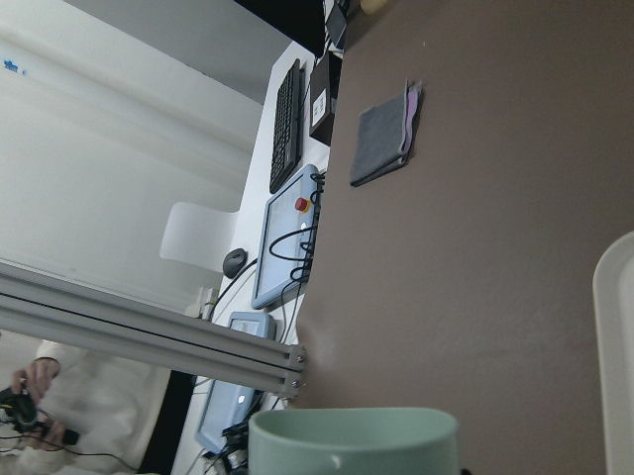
(1) Find the depth of point [25, 388]. [millimeters] Leave out the unit.
Solution: 1214
(2) Which is closest to the camera between point [449, 230] and point [457, 420]?
Solution: point [457, 420]
(3) What distance is point [361, 330] from the camera at? [millimeters] Leave out the unit.
Solution: 555
(4) distance from point [457, 420] to point [260, 178]? [millimeters] Leave out the unit.
Solution: 1106
(5) From the camera, how far is point [455, 283]? [millimeters] Leave out the unit.
Solution: 454
